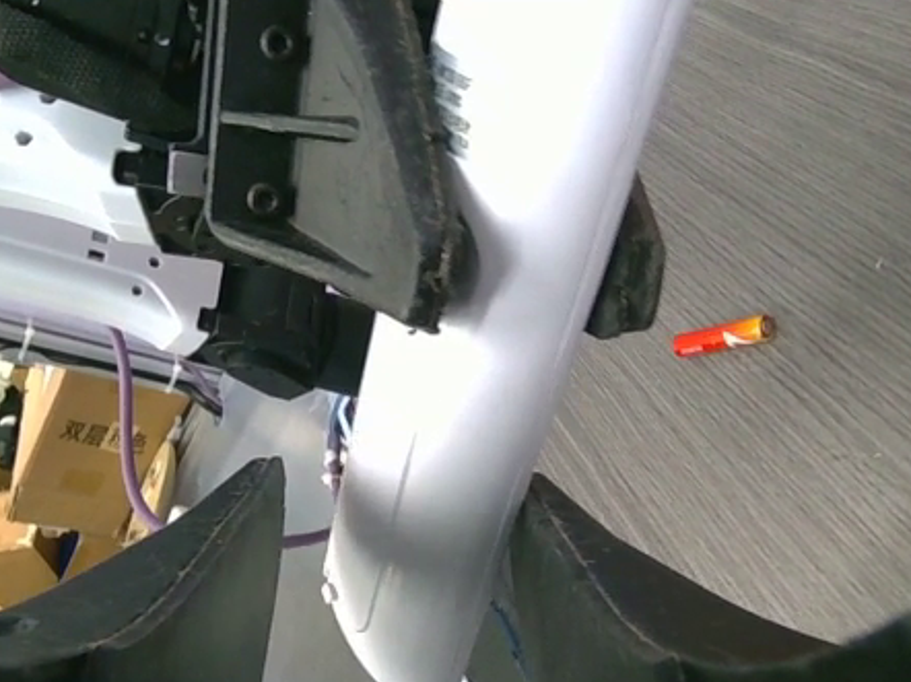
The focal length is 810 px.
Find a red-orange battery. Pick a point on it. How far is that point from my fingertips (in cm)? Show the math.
Where the fingertips would meet: at (393, 478), depth ≈ 14.9 cm
Red-orange battery: at (751, 330), depth ≈ 31.4 cm
Ahead = object depth - fingertip depth = 31.4 - 14.9 = 16.5 cm
Right of the fingertips ≈ 13.6 cm
Down from the fingertips ≈ -3.7 cm
Total distance = √(ahead² + right² + down²) = √(16.5² + 13.6² + (-3.7)²) = 21.7 cm
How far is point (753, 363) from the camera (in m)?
0.321
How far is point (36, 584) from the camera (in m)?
2.876
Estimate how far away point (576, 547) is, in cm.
9.9
